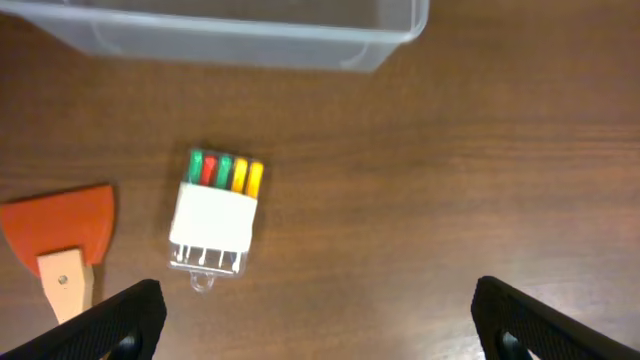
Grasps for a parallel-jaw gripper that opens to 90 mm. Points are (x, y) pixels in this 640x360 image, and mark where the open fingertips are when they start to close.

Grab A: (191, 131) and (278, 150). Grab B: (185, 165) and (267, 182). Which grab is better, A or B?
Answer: B

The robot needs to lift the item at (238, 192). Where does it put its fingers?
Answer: [[171, 203], [264, 223]]

